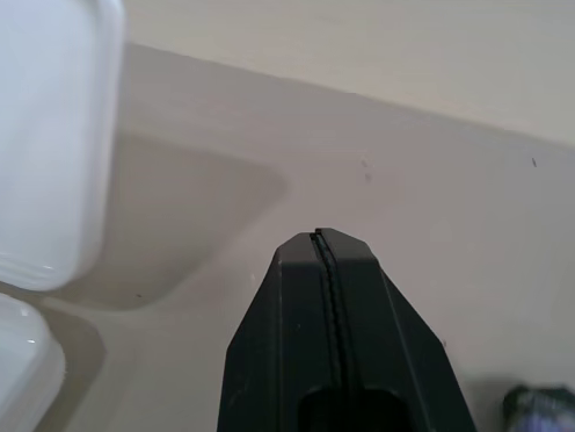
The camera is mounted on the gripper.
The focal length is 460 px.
Looking at the spot at pixel 543,419 and the spot at pixel 36,314, the one further back is the spot at pixel 36,314.
The spot at pixel 284,84 sits 26.4 cm from the camera.
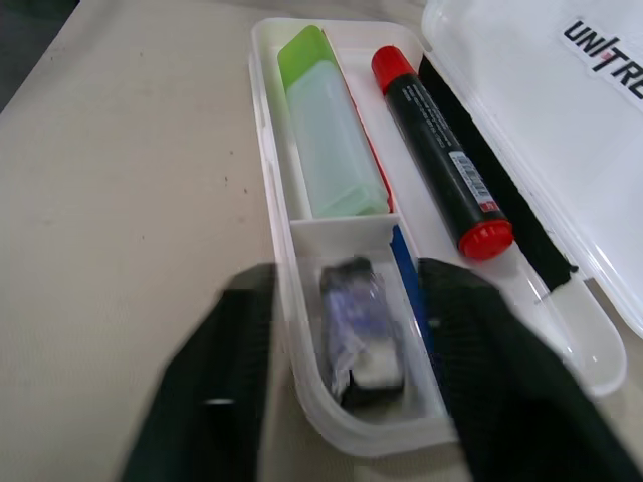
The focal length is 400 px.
Looking at the spot at pixel 455,73 and the spot at pixel 471,169, the one further back is the spot at pixel 455,73.
The spot at pixel 64,247 sits 13.6 cm from the camera.
